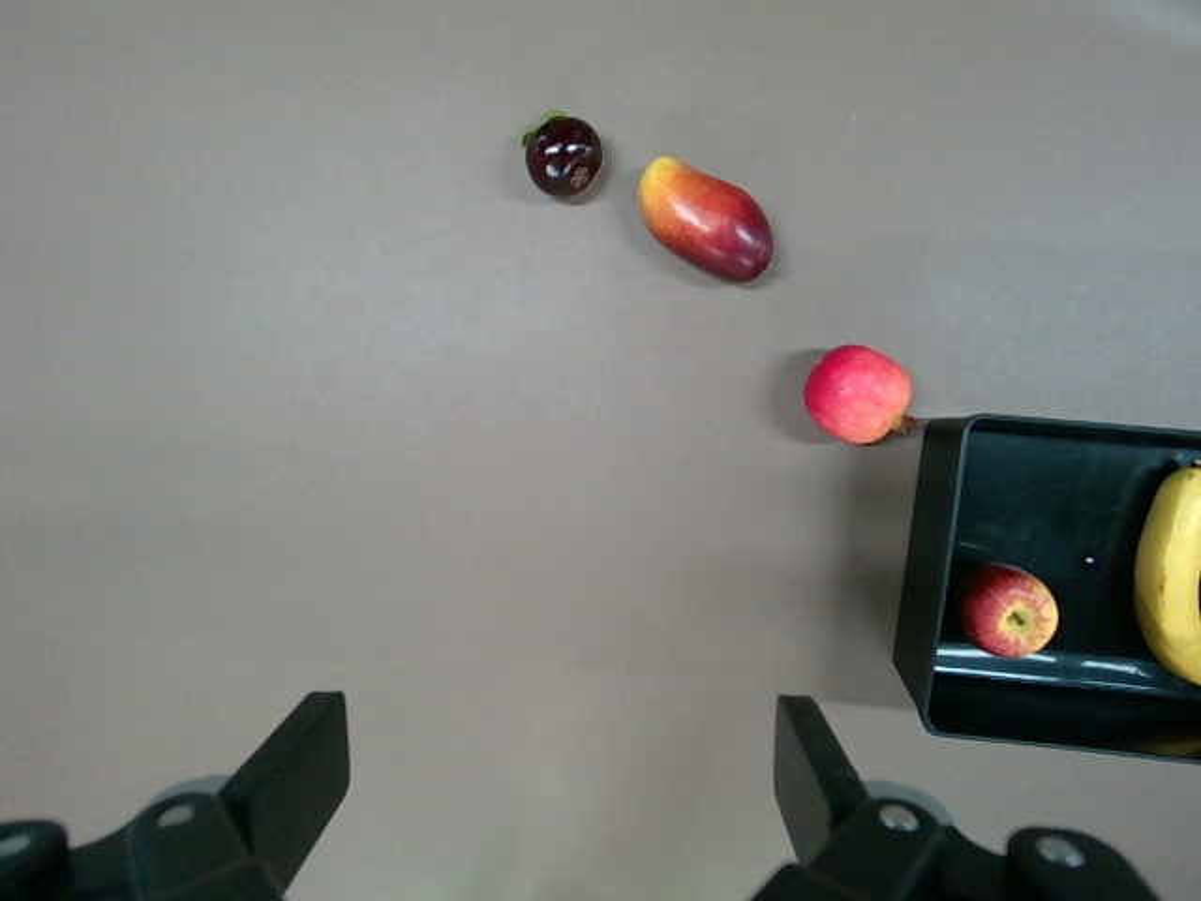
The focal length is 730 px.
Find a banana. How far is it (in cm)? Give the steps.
Pixel: (1171, 571)
Endpoints: (1167, 477), (1167, 669)
Apparent size = 669 - 477 = 192 px
True size ≈ 15.8 cm
Distance = focal length × true size / apparent size = 730 × 15.8 / 192 = 60.1 cm
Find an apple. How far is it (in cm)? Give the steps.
Pixel: (1010, 610)
Endpoints: (961, 610), (1057, 610)
Apparent size = 1057 - 961 = 96 px
True size ≈ 7.0 cm
Distance = focal length × true size / apparent size = 730 × 7.0 / 96 = 53.2 cm
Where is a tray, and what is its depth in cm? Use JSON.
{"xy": [929, 564], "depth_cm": 56.0}
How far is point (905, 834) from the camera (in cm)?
10.0
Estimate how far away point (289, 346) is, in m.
0.642
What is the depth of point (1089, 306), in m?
0.592
